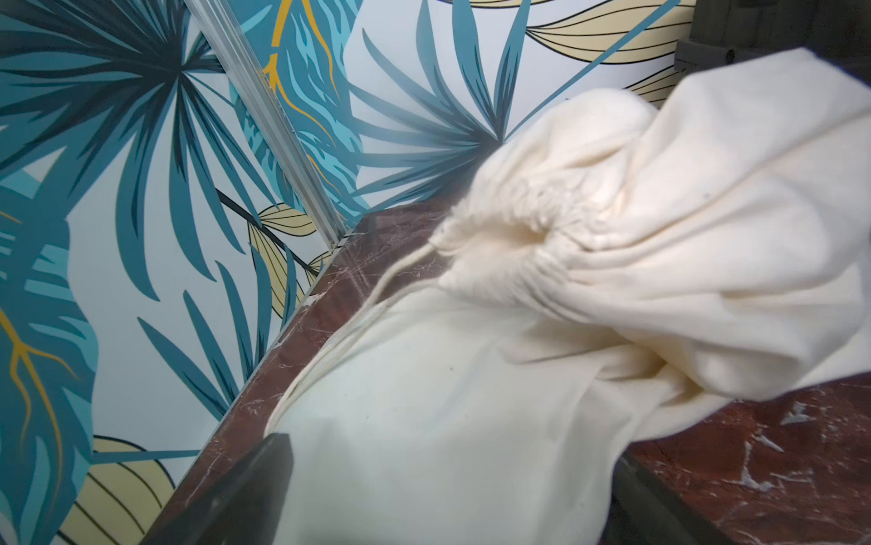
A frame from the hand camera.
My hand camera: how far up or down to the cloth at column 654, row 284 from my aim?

up 0.055 m

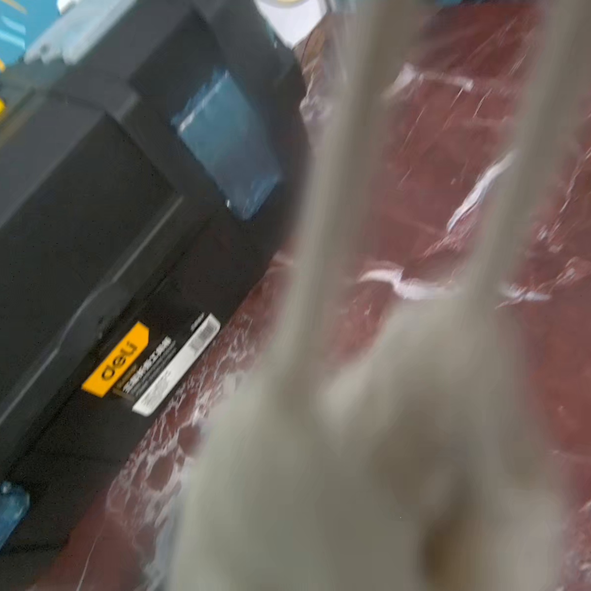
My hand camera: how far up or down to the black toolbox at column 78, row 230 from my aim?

up 0.038 m

